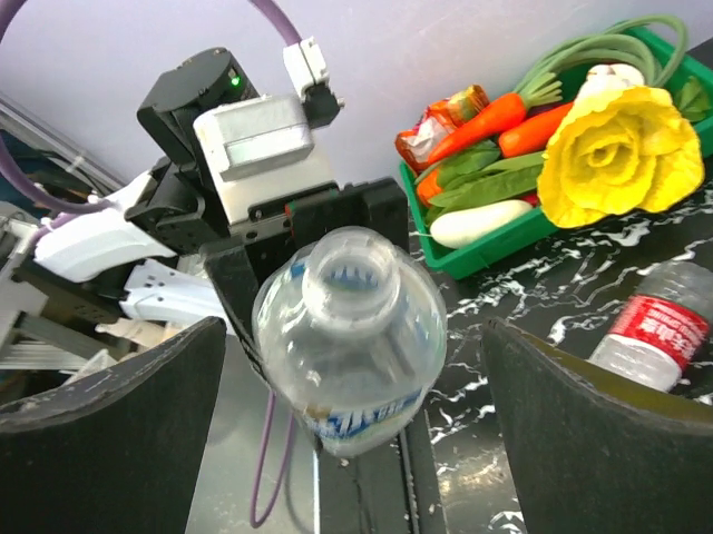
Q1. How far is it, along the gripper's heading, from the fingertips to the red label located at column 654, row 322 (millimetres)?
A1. 126 millimetres

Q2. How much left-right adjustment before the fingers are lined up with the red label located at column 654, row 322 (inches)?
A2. 10.2 inches right

